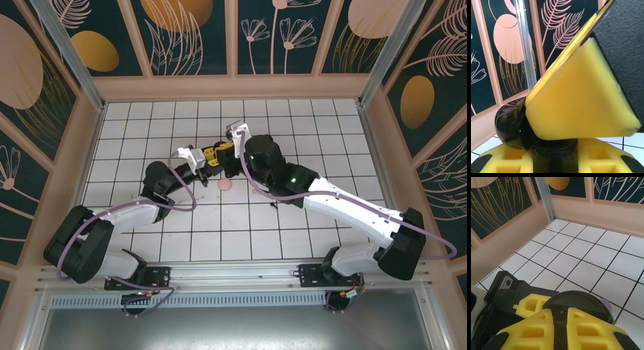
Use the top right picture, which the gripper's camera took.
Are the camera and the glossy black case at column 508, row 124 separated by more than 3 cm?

yep

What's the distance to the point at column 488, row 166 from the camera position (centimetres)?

6.2 cm

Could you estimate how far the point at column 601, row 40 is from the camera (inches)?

1.6 in

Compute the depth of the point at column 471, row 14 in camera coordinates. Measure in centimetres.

54.6 cm

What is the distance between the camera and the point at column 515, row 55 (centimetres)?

77.2 cm

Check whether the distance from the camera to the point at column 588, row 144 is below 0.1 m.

yep

